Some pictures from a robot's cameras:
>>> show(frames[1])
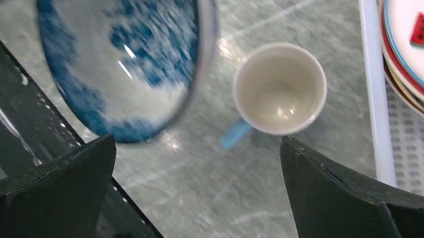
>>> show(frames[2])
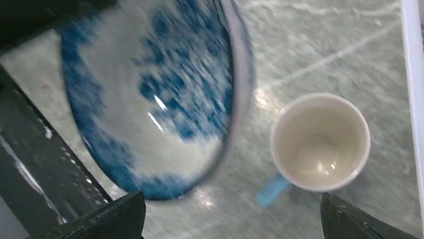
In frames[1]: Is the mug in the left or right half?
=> right
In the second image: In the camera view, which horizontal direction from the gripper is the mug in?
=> right
